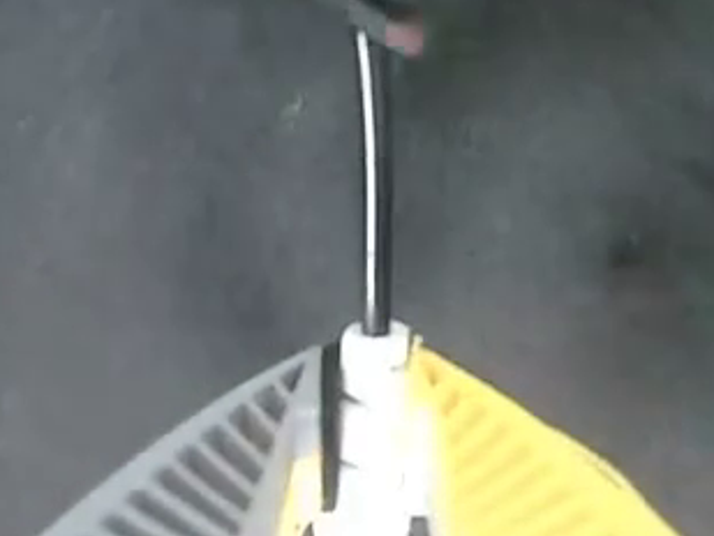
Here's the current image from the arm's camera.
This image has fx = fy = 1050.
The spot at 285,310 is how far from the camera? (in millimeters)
roughly 175 millimeters
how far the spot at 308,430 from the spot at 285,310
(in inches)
roughly 2.4 inches
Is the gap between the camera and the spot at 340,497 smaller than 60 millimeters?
no
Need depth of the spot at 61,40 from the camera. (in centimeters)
roughly 16.8 centimeters
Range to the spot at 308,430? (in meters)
roughly 0.115 meters
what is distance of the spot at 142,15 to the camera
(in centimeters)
roughly 16.2 centimeters
